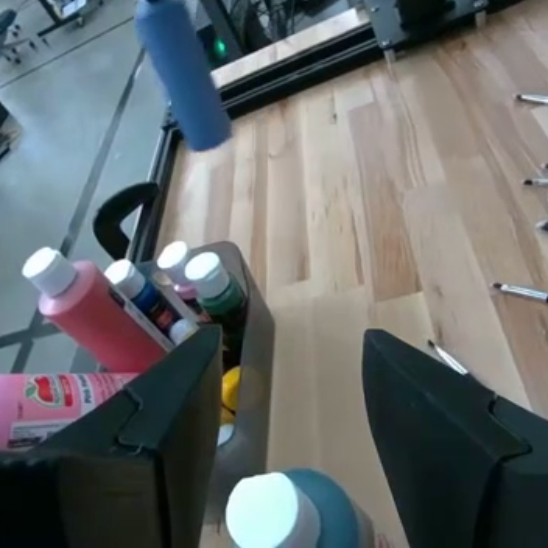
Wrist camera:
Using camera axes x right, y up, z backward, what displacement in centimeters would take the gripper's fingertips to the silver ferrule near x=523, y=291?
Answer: (18.1, 0.5, -24.0)
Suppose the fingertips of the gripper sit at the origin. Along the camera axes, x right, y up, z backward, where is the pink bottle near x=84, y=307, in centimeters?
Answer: (-12.2, -0.5, -23.3)
